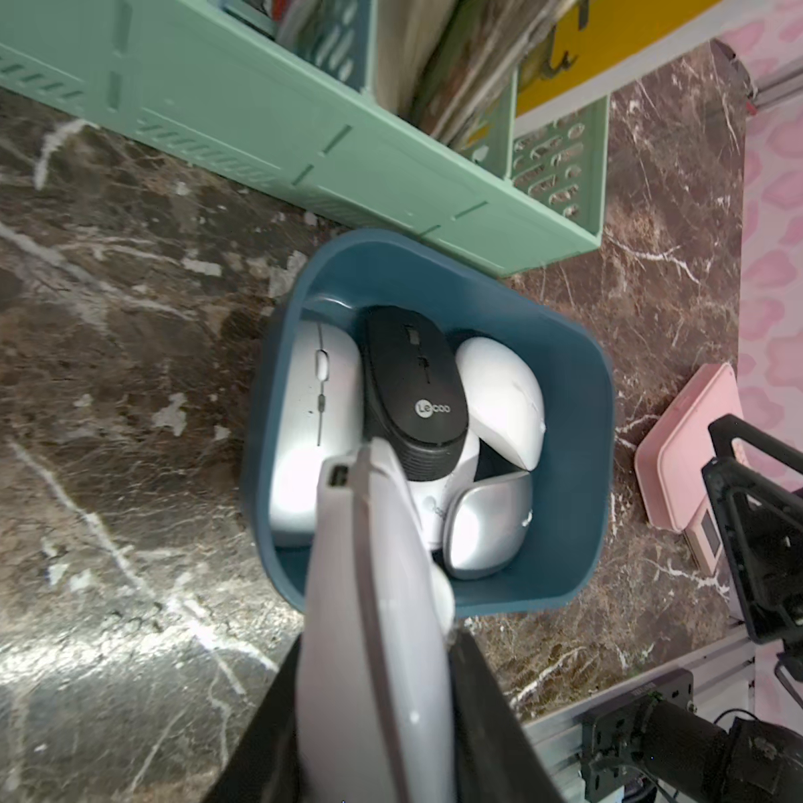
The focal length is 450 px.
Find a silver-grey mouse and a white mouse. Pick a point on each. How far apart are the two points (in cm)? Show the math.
Silver-grey mouse: pixel (490, 511), depth ≈ 27.1 cm
White mouse: pixel (500, 383), depth ≈ 28.6 cm
Gap in the image plane ≈ 7.4 cm
Depth gap = 28.6 - 27.1 = 1.5 cm
Straight-line distance = sqrt(gap in the image plane^2 + depth gap^2) = sqrt(7.4^2 + 1.5^2) = 7.6 cm
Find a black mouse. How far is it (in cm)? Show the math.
Pixel: (415, 399)
Edge pixels: (412, 311), (418, 481)
Span in the image = sqrt((418 - 412)^2 + (481 - 311)^2) = 170 px
Actual span ≈ 9.5 cm
Distance = focal length * actual span / span in the image = 450 * 9.5 / 170 = 25.1 cm
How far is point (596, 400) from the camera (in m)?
0.31
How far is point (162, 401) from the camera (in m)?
0.21
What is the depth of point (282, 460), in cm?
21.1
